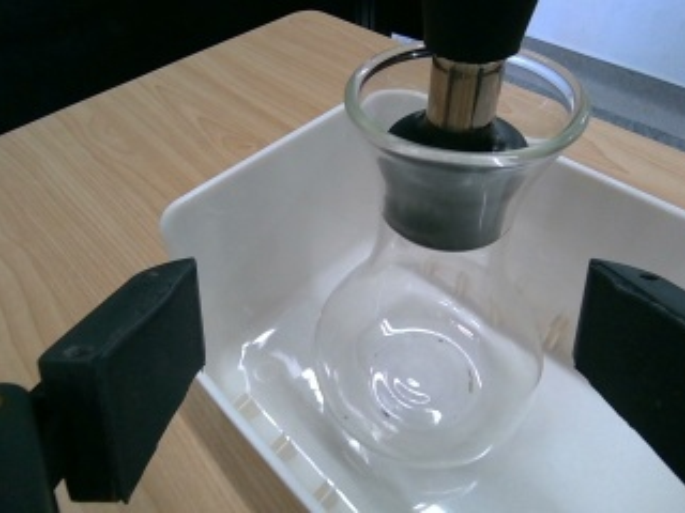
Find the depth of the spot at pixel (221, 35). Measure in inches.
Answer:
Around 48.4 inches.
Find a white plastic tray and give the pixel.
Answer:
(249, 187)
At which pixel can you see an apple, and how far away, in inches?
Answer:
No apple in this image.
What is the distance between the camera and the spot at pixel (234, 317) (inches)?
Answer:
Around 8.5 inches.
